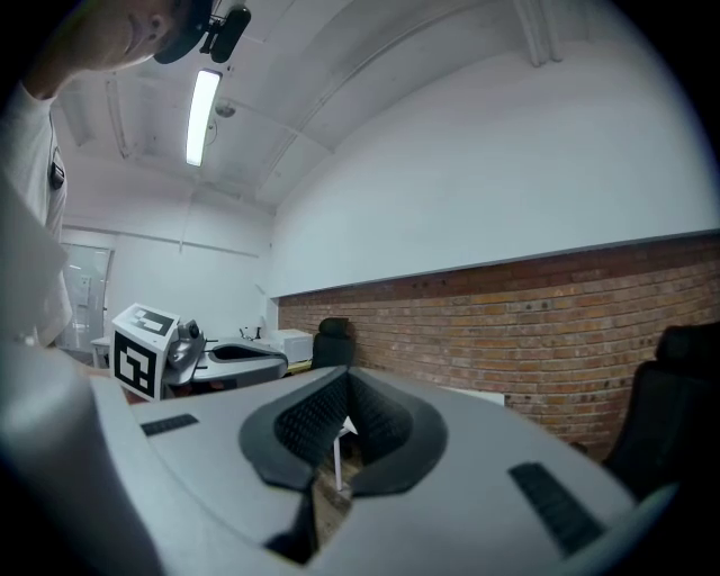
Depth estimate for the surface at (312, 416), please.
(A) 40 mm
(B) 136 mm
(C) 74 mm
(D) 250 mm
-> C
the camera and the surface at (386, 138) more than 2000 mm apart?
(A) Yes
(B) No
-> B
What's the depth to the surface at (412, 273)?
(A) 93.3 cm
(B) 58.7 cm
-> A
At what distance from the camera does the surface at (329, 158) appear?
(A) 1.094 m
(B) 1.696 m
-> B
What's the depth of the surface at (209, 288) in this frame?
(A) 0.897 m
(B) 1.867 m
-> B
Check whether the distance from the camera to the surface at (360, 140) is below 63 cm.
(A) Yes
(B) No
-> B
